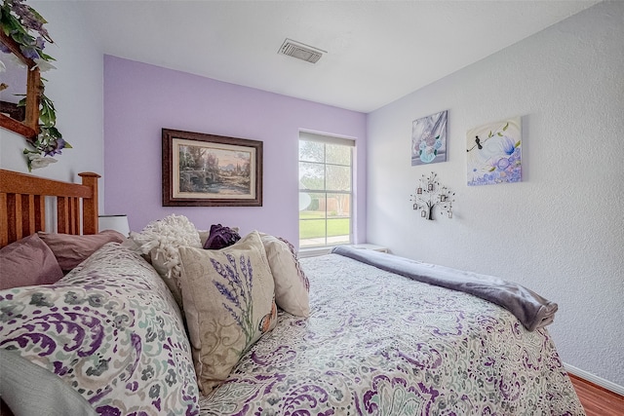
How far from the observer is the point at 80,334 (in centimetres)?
43

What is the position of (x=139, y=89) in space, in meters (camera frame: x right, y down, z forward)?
(-1.62, -1.12, 2.40)

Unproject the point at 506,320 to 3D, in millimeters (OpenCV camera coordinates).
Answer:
(873, 503, 1145)

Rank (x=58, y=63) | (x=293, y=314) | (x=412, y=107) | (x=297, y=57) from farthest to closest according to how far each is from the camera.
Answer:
1. (x=412, y=107)
2. (x=297, y=57)
3. (x=58, y=63)
4. (x=293, y=314)

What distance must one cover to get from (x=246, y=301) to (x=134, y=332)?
14.8 inches

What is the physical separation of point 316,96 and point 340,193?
1319 millimetres

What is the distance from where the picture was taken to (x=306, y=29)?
6.50 feet

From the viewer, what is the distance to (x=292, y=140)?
124 inches

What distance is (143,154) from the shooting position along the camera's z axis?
243 centimetres

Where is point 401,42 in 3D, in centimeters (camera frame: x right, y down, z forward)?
(74, -138, 212)

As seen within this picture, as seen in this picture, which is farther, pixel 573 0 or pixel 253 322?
pixel 573 0

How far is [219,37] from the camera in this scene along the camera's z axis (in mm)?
2064

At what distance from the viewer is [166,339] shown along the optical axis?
0.56 m

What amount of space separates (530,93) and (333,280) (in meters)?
2.14

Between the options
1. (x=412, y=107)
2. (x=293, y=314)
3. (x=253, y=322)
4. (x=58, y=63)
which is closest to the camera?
(x=253, y=322)

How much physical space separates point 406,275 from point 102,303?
5.42 feet

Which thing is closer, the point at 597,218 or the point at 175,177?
the point at 597,218

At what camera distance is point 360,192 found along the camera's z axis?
12.2 feet

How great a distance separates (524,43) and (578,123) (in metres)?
0.80

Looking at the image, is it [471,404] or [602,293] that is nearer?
[471,404]

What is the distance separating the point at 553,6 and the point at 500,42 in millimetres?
376

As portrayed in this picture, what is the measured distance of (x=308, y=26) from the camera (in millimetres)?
1944

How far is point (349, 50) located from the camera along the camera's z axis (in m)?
2.23
